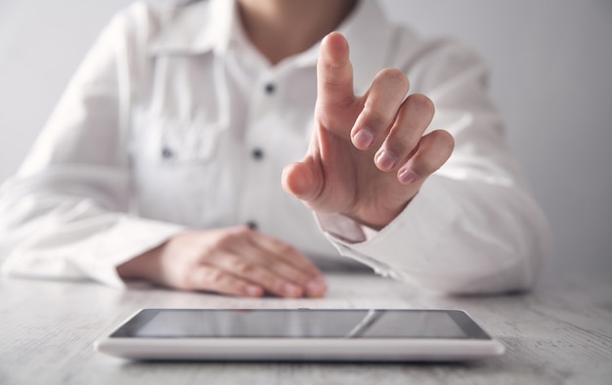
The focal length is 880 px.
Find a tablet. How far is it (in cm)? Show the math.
Position in the image: (300, 335)
Opposite edges: (101, 338), (502, 347)
Span in pixels = sqrt((502 - 101)**2 + (347 - 338)**2) = 401 px
Actual span ~ 23.5 cm
Distance from the camera = focal length * actual span / span in pixels = 880 * 23.5 / 401 = 51.6 cm
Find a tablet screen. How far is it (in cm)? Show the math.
Position in the image: (299, 323)
Opposite edges: (117, 329), (487, 335)
Span in pixels = sqrt((487 - 117)**2 + (335 - 329)**2) = 370 px
Actual span ~ 22.8 cm
Distance from the camera = focal length * actual span / span in pixels = 880 * 22.8 / 370 = 54.2 cm
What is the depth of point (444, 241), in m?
0.765
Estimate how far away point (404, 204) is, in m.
0.691
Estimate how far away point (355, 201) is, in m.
0.674
